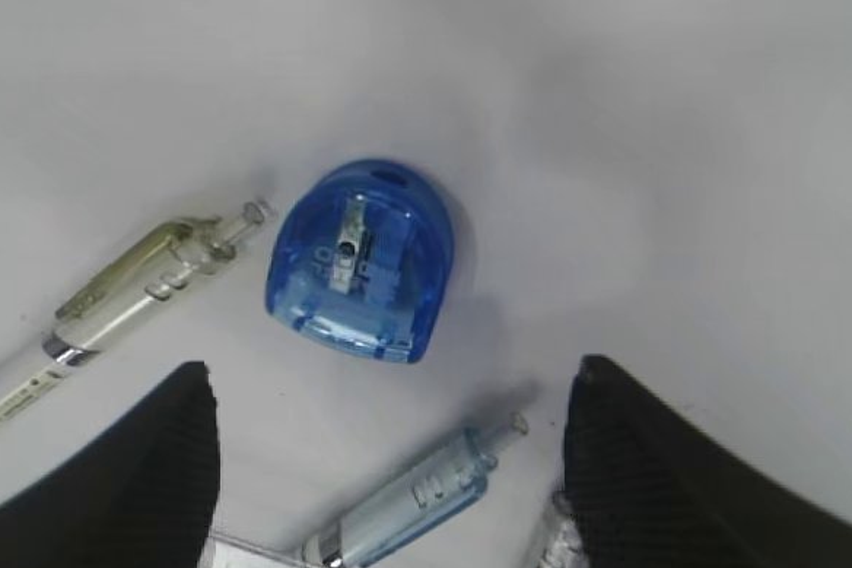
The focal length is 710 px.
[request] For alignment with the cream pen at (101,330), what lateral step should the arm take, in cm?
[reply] Something like 6.6 cm left.
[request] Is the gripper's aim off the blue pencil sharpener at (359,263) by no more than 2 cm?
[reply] Yep
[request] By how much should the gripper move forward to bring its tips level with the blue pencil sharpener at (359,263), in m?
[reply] Around 0.032 m forward.
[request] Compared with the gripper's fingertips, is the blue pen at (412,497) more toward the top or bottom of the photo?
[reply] The blue pen at (412,497) is nearer the bottom of the photo than the gripper's fingertips.
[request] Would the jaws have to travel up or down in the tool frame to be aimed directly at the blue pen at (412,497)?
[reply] It's down in the gripper's frame.
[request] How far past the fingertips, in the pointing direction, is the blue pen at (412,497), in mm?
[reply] 28 mm in the pointing direction.
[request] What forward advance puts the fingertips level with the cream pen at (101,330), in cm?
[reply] Still 4.6 cm.
